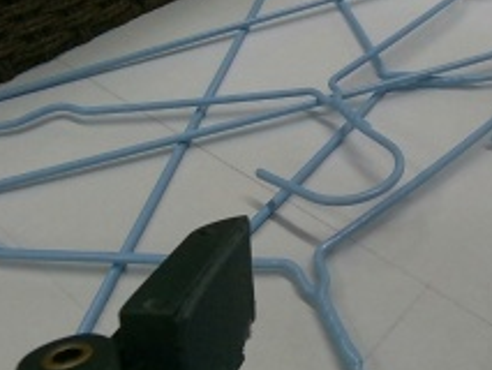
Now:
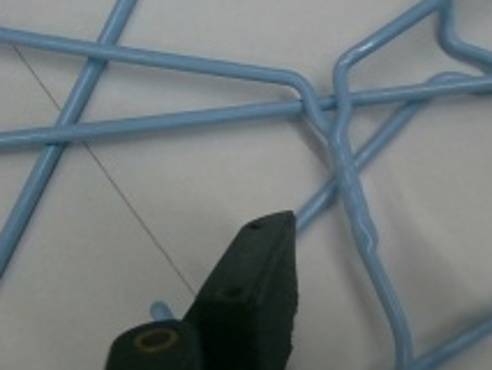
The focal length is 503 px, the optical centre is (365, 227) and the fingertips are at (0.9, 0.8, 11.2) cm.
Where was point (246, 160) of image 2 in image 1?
[289, 134]
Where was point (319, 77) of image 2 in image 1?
[323, 89]
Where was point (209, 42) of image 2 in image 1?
[261, 88]
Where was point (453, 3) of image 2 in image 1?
[380, 56]
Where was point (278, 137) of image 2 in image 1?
[304, 123]
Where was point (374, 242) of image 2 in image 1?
[372, 149]
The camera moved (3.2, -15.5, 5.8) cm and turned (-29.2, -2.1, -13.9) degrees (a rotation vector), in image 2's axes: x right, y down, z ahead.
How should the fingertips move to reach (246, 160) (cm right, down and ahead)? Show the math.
In image 1: (289, 134)
Lens distortion: small
Corrected for the turn = (289, 134) rotated by (29.2, 2.1, 13.9) degrees = (358, -206)
Parallax in y = -206 - 160 = -366 px
Pixels from centre = -206 - 227 = -433 px
Depth = (focal length * move down - pixels from centre * move ahead) / parallax = (503 * (-15.5) - (-433) * 5.8) / (-366) = (-7796.5 - (-2511.4)) / (-366) = -5285.1 / (-366) = 14.4 cm
Right of the camera = (x - centre x) * depth / focal length = (246 - 365) * 14.4 / 503 = -3.4 cm
Down from the camera = (y - centre y) * depth / focal length = (160 - 227) * 14.4 / 503 = -1.9 cm
Offset = (right, down, depth) - fingertips = (-3.4, -1.9, 14.4) - (0.9, 0.8, 11.2) = (-4.3, -2.7, 3.2) cm
Is that point where the fingertips would close? no
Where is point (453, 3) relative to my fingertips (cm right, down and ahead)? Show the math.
In image 1: (380, 56)
Lens distortion: small
Corrected for the turn = (380, 56) rotated by (29.2, 2.1, 13.9) degrees = (506, -312)
Parallax in y = -312 - 3 = -315 px
Pixels from centre = -312 - 227 = -539 px
Depth = (focal length * move down - pixels from centre * move ahead) / parallax = (503 * (-15.5) - (-539) * 5.8) / (-315) = (-7796.5 - (-3126.2)) / (-315) = -4670.3 / (-315) = 14.8 cm
Right of the camera = (x - centre x) * depth / focal length = (453 - 365) * 14.8 / 503 = 2.6 cm
Down from the camera = (y - centre y) * depth / focal length = (3 - 227) * 14.8 / 503 = -6.6 cm
Offset = (right, down, depth) - fingertips = (2.6, -6.6, 14.8) - (0.9, 0.8, 11.2) = (1.7, -7.4, 3.6) cm
Is that point where the fingertips would close? no
